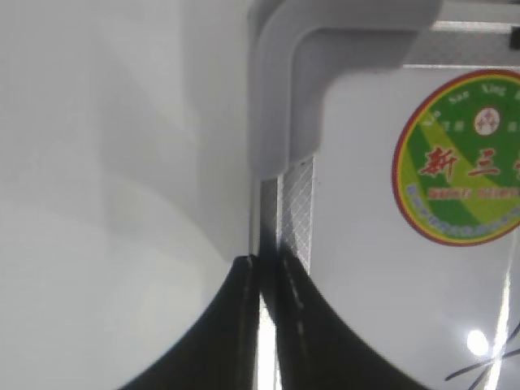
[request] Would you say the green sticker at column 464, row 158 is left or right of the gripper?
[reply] right
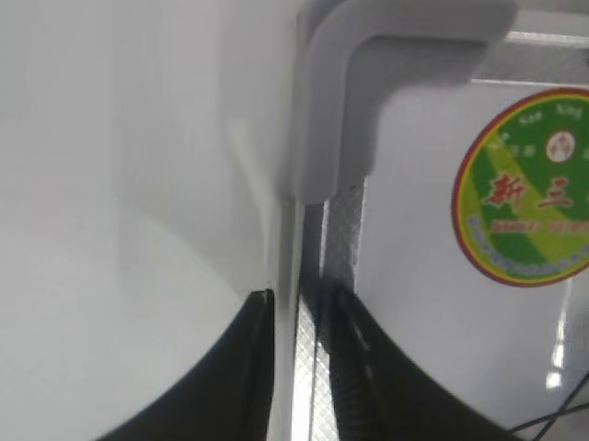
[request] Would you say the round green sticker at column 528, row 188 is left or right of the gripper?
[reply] right
